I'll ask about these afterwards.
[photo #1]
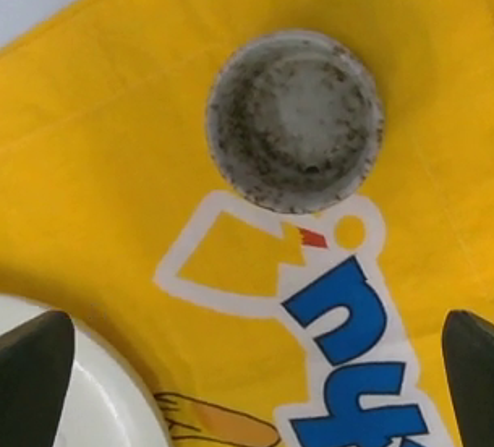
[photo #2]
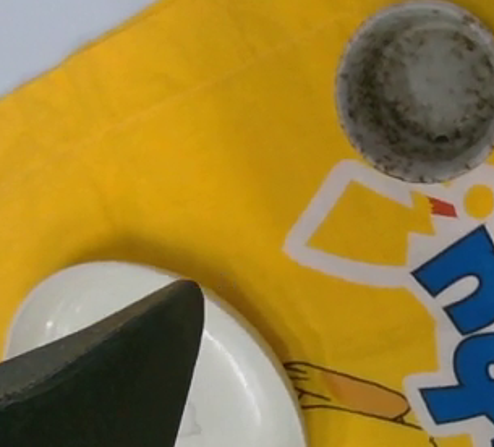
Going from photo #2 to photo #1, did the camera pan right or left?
Right
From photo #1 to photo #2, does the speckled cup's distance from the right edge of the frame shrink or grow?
Shrink
